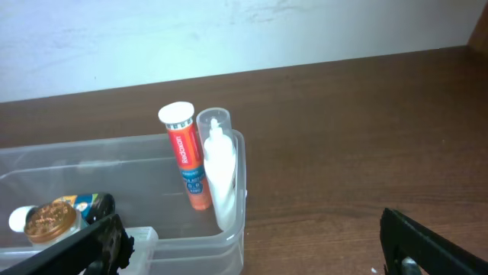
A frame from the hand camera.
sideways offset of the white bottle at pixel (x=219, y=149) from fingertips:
2.1 centimeters left
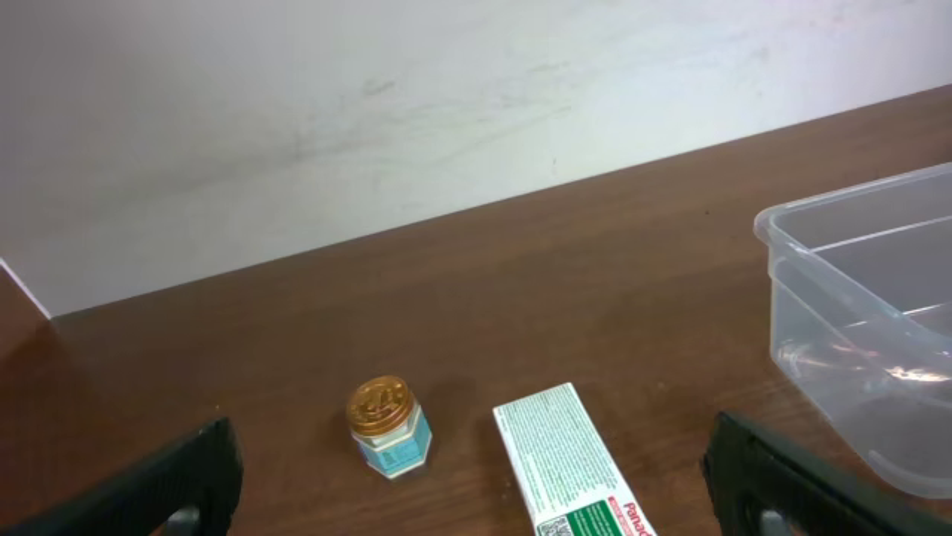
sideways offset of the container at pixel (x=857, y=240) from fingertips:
22.5 centimeters right
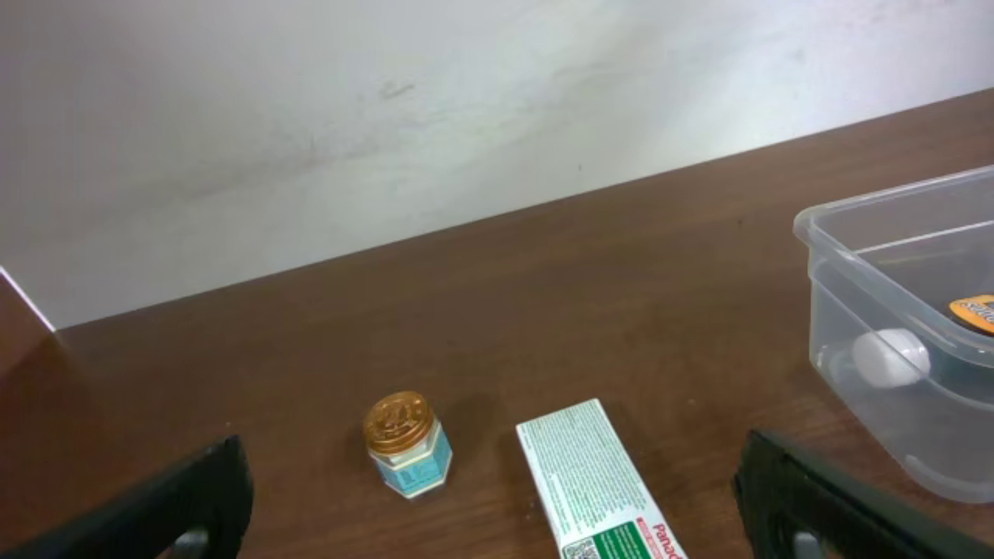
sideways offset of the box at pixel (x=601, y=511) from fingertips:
4.8 centimeters right
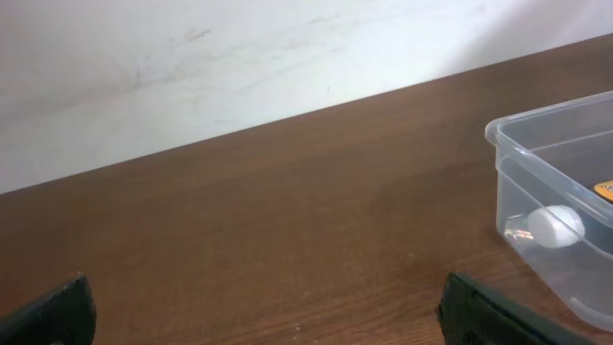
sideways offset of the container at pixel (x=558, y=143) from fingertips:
22.9 centimeters right
